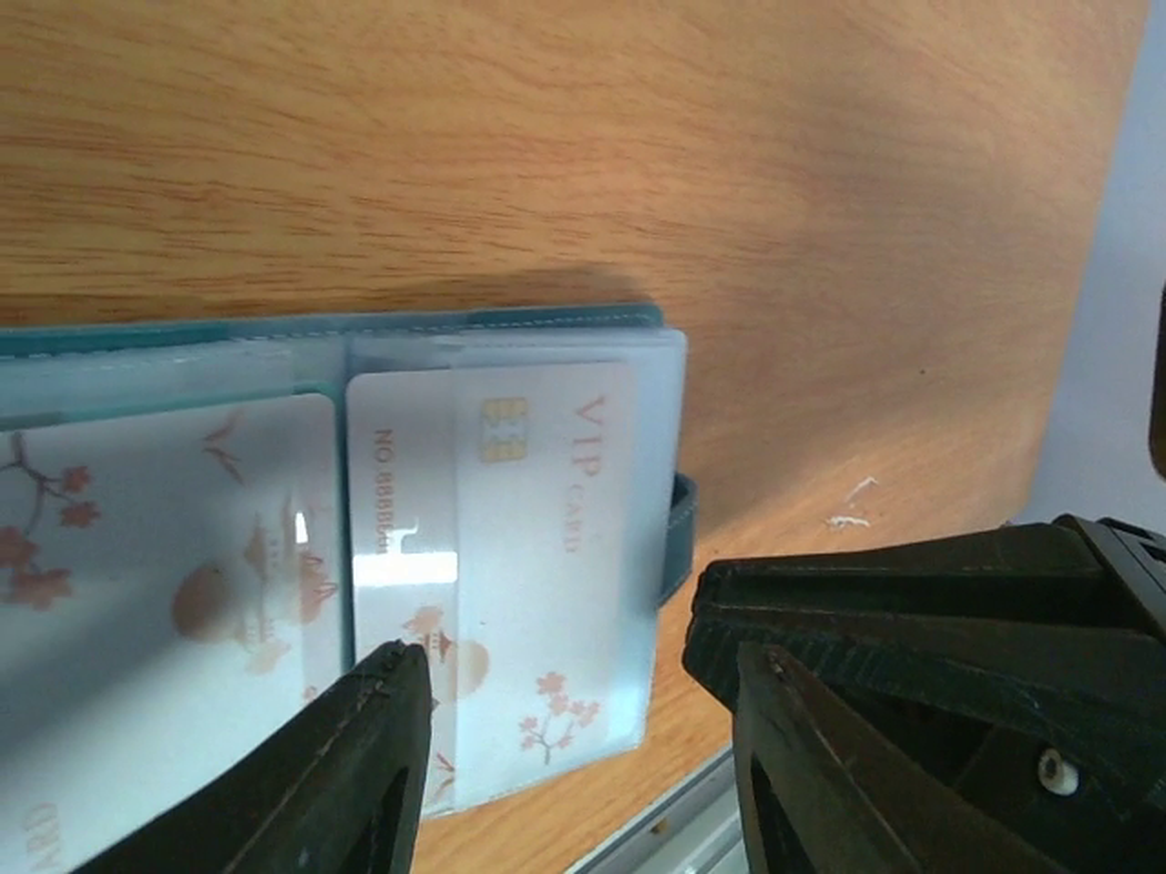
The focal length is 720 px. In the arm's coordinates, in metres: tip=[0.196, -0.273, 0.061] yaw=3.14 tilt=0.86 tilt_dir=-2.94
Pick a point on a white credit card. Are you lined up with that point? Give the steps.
White credit card: pixel (492, 472)
Going straight down, the gripper lands at: (413, 586)
Gap right in the picture ≈ 0.015 m
Gap up in the picture ≈ 0.017 m
Picture right, in the arm's axes = (cos(yaw), sin(yaw)) = (cos(3.14), sin(3.14)) = (-1.000, 0.002)
Picture up, in the arm's axes = (-sin(yaw), cos(yaw)) = (-0.002, -1.000)
Move = gap right × picture right + gap up × picture up = 0.015 × (-1.000, 0.002) + 0.017 × (-0.002, -1.000) = (-0.015, -0.017) m
New position = tip + move = (0.196, -0.273) + (-0.015, -0.017) = (0.181, -0.290) m
Length of the move = √((-0.015)² + (-0.017)²) = 0.023 m
Lined up (within 0.02 m)? 0.023 ≥ 0.02, so no
